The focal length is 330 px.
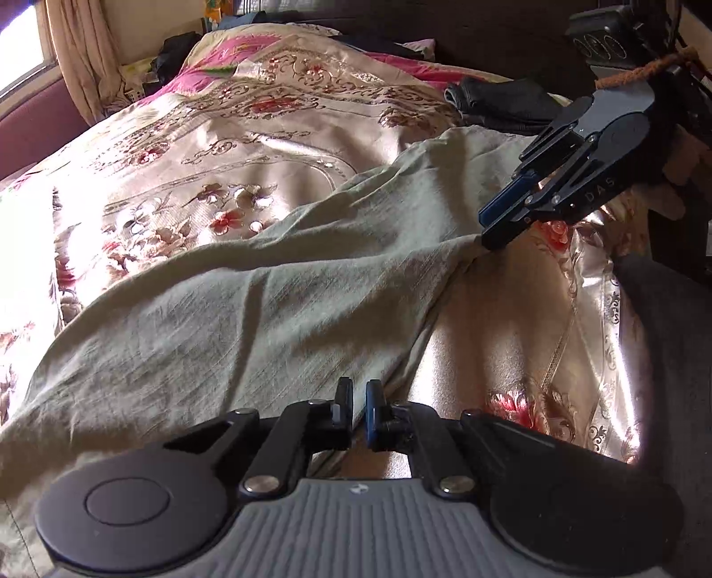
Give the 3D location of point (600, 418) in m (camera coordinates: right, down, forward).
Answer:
(0.165, 0.074, 0.172)

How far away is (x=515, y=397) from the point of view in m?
0.185

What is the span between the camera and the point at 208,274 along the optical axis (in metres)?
0.241

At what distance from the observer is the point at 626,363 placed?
17.5 centimetres

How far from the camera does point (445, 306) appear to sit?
0.733 ft

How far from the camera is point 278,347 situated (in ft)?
0.677

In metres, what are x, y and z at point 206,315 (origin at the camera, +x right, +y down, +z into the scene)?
(-0.107, 0.004, 0.218)

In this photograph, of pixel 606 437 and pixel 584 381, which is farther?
pixel 584 381

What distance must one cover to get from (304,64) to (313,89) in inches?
3.98

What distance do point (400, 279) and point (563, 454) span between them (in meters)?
0.172

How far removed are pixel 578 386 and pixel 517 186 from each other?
0.149 m

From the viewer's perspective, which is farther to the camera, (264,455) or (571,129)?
(571,129)

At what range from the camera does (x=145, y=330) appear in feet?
0.689

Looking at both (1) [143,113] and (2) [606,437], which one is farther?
(1) [143,113]

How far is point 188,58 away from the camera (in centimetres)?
95.4

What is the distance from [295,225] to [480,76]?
643mm

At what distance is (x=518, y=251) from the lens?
28.7 cm

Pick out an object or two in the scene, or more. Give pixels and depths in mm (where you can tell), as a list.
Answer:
- dark folded garment [503, 105]: 469 mm
- curtain [76, 54]
- floral satin bedspread [249, 116]: 544 mm
